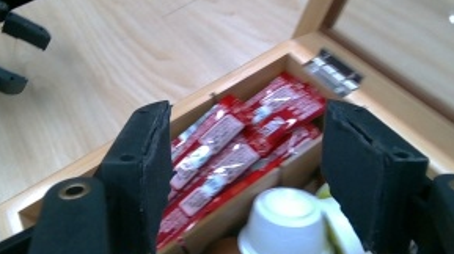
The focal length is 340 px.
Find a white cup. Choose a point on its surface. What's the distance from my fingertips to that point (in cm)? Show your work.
Where the fingertips would meet: at (244, 121), depth ≈ 11.2 cm
White cup: at (283, 245), depth ≈ 17.7 cm
Ahead = object depth − fingertip depth = 17.7 − 11.2 = 6.5 cm
Right of the fingertips ≈ 2.5 cm
Down from the fingertips ≈ 6.8 cm
Total distance = √(ahead² + right² + down²) = √(6.5² + 2.5² + 6.8²) = 9.7 cm
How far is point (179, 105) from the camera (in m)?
0.232
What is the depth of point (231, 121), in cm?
21.0
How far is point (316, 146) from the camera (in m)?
0.209
